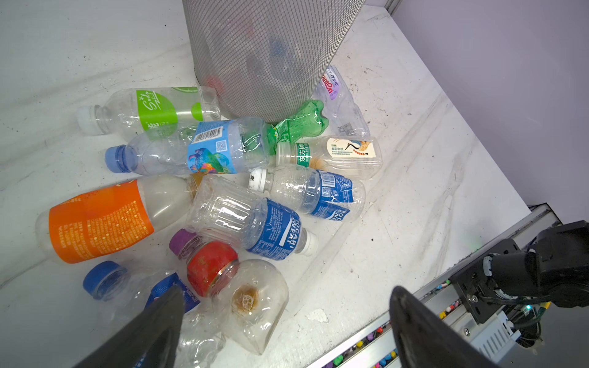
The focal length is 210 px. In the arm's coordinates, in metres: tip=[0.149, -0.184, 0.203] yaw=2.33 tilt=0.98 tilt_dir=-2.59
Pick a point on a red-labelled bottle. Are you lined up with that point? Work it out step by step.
Red-labelled bottle: at (210, 267)
Going straight down, the gripper lands at: (250, 299)
Error right in the picture ≈ -0.042 m
Error up in the picture ≈ 0.029 m
Picture right, in the arm's axes = (cos(yaw), sin(yaw)) = (cos(2.33), sin(2.33)) = (-0.688, 0.725)
Picture up, in the arm's axes = (-sin(yaw), cos(yaw)) = (-0.725, -0.688)
Move = error right * picture right + error up * picture up = -0.042 * (-0.688, 0.725) + 0.029 * (-0.725, -0.688) = (0.008, -0.050) m
New position = tip + move = (0.149, -0.184) + (0.008, -0.050) = (0.157, -0.234) m
Length of the move = sqrt(0.008^2 + (-0.050)^2) = 0.051 m
Lined up (within 0.02 m)? 0.051 >= 0.02, so no
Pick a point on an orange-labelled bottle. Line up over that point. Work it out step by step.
Orange-labelled bottle: at (99, 219)
Going straight down, the gripper lands at: (250, 299)
Error right in the picture ≈ -0.152 m
Error up in the picture ≈ 0.067 m
Picture right, in the arm's axes = (cos(yaw), sin(yaw)) = (cos(2.33), sin(2.33)) = (-0.688, 0.725)
Picture up, in the arm's axes = (-sin(yaw), cos(yaw)) = (-0.725, -0.688)
Move = error right * picture right + error up * picture up = -0.152 * (-0.688, 0.725) + 0.067 * (-0.725, -0.688) = (0.056, -0.156) m
New position = tip + move = (0.149, -0.184) + (0.056, -0.156) = (0.205, -0.340) m
Length of the move = sqrt(0.056^2 + (-0.156)^2) = 0.166 m
Lined up to begin with (within 0.02 m)? 0.166 >= 0.02, so no
